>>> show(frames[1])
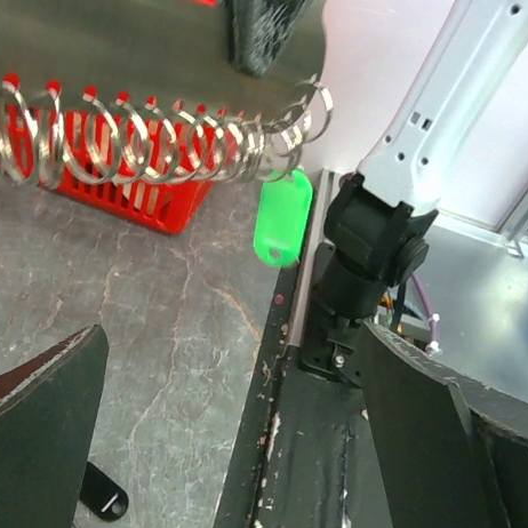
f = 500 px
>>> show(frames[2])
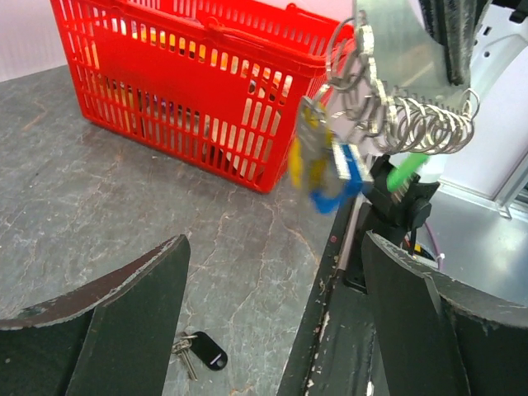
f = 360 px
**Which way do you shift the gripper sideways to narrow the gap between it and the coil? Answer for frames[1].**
left

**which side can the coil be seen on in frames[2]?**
right

